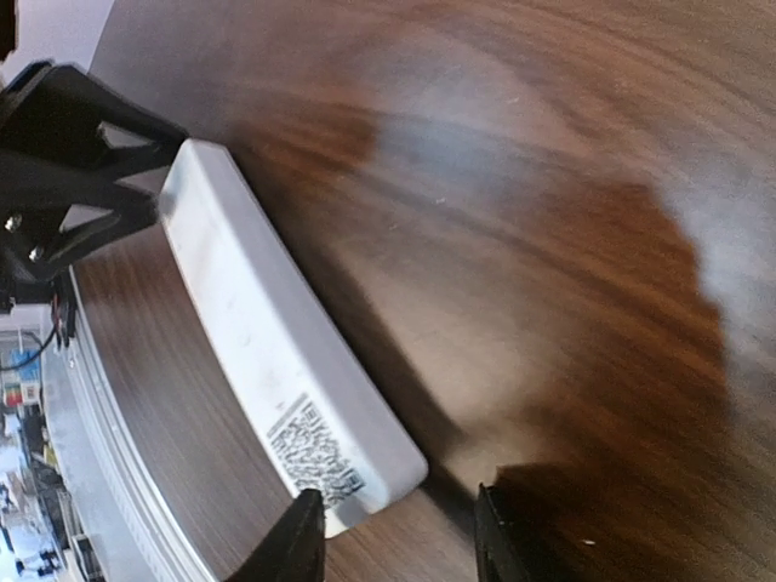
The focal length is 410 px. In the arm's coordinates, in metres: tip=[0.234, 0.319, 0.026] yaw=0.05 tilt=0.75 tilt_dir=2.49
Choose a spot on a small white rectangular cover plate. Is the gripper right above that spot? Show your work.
Small white rectangular cover plate: pixel (327, 429)
Where the gripper would land: (428, 490)
Gap right in the image ≈ -0.014 m
Gap up in the image ≈ 0.021 m
Image right, in the arm's axes = (cos(yaw), sin(yaw)) = (cos(0.05), sin(0.05)) = (0.999, 0.050)
Image up, in the arm's axes = (-sin(yaw), cos(yaw)) = (-0.050, 0.999)
Move = gap right * image right + gap up * image up = -0.014 * (0.999, 0.050) + 0.021 * (-0.050, 0.999) = (-0.015, 0.020) m
Target = tip + move = (0.234, 0.319) + (-0.015, 0.020) = (0.219, 0.339) m
Distance to move = sqrt((-0.015)^2 + 0.020^2) = 0.025 m
Lined up (within 0.02 m)? 0.025 >= 0.02, so no
